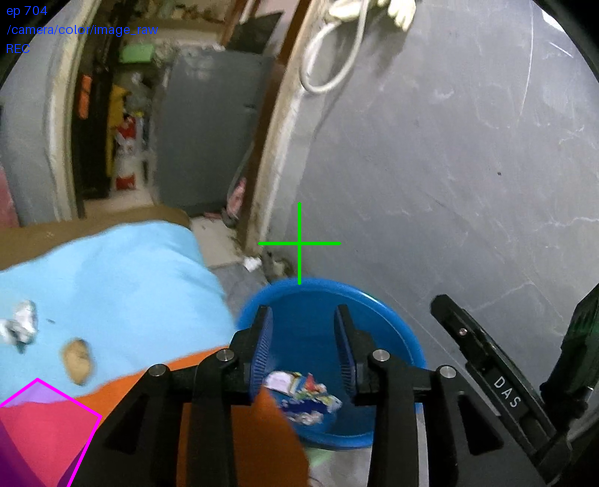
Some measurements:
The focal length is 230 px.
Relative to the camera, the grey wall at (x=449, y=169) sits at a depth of 42.6 cm.
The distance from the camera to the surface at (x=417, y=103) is 43.7 cm.
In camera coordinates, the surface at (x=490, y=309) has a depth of 39.1 cm.
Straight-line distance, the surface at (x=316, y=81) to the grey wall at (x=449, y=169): 50.7 cm.
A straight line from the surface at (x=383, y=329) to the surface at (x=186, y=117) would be 101.6 cm long.
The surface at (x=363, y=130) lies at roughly 58.8 cm from the camera.
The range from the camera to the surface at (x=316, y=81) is 60.6 cm.
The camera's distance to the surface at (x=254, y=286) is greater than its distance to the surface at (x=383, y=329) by 52.9 cm.
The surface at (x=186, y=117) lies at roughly 75.5 cm from the camera.
